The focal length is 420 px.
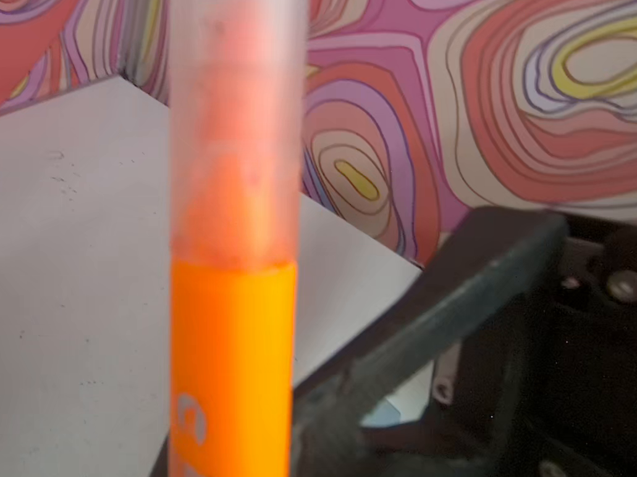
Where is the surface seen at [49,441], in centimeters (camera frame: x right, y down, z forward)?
(-22.8, 16.3, 32.3)

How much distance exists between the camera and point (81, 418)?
346 mm

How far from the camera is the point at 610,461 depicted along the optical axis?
113 millimetres

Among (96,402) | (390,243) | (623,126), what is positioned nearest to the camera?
(96,402)

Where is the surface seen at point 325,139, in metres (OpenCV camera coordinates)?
(0.007, -0.169, 0.761)

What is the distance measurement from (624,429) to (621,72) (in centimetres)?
62.5

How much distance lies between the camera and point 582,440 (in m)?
0.118

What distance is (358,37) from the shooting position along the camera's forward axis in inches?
26.24

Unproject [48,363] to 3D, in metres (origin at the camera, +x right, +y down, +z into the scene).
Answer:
(-0.258, 0.114, 0.359)

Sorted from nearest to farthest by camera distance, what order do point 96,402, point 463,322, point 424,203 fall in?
point 463,322, point 96,402, point 424,203

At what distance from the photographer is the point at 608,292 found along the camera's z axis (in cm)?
11.0

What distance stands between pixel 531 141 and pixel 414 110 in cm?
16.3

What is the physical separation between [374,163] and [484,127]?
167 mm

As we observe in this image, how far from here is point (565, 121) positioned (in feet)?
2.137

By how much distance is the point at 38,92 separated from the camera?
62.0 centimetres

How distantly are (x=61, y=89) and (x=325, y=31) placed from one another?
483 mm

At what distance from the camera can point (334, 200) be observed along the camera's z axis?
81.2cm

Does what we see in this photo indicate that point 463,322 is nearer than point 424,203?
Yes

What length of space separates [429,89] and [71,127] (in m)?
0.565

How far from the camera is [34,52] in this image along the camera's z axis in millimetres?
575

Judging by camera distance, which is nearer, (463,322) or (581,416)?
(463,322)

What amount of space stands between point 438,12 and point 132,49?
575mm

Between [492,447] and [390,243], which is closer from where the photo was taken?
[492,447]
